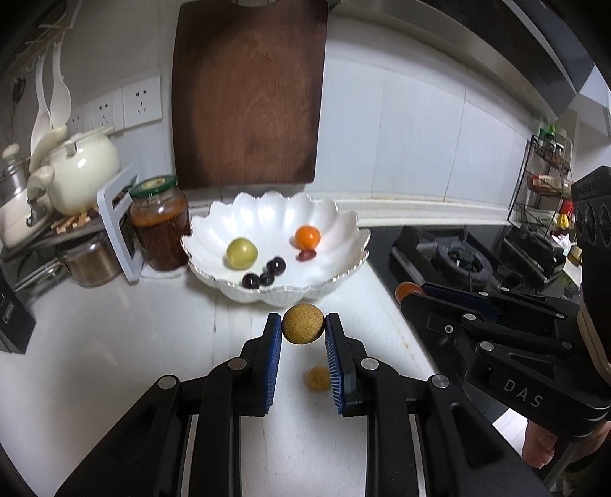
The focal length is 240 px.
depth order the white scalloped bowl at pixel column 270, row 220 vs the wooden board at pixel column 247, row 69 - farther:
The white scalloped bowl
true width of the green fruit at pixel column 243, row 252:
2 inches
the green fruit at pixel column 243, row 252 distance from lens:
13 inches
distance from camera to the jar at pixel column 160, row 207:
11 inches
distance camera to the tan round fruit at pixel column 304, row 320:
4 inches
